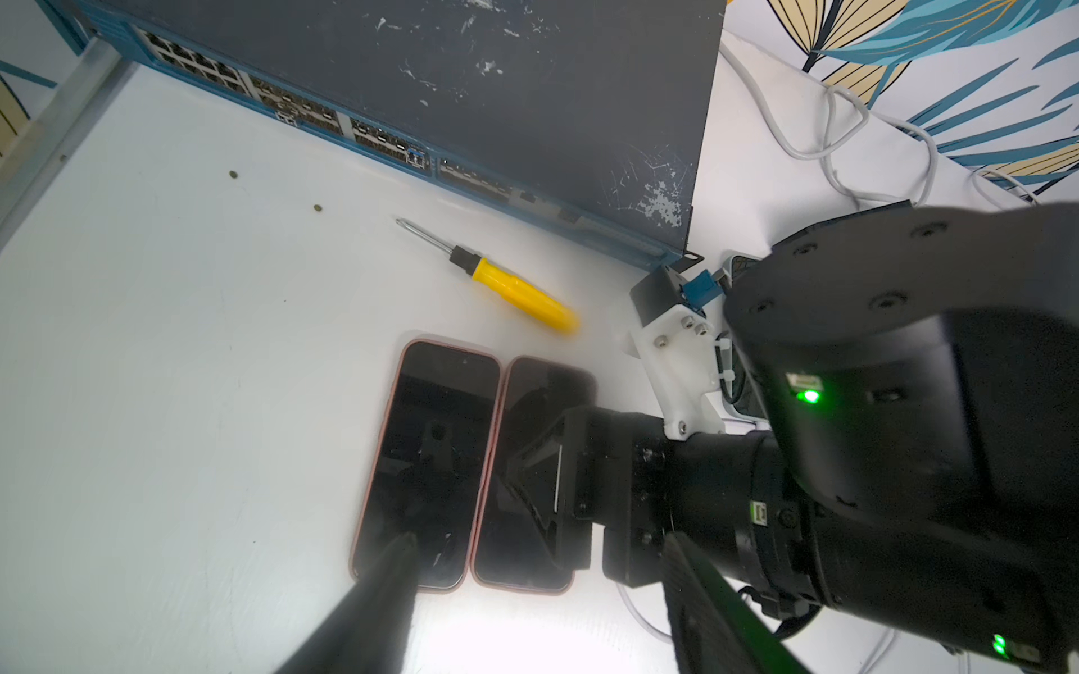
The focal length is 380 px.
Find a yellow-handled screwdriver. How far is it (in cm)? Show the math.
Pixel: (518, 292)
Edge pixels: (396, 218), (577, 328)
Apparent size = sqrt((577 - 396)^2 + (328 - 218)^2) = 212 px
Physical size: about 16.3 cm
Depth = focal length * physical size / apparent size = 380 * 16.3 / 212 = 29.2 cm
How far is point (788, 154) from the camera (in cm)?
43.7
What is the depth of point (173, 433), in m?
0.23
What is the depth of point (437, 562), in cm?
24.5
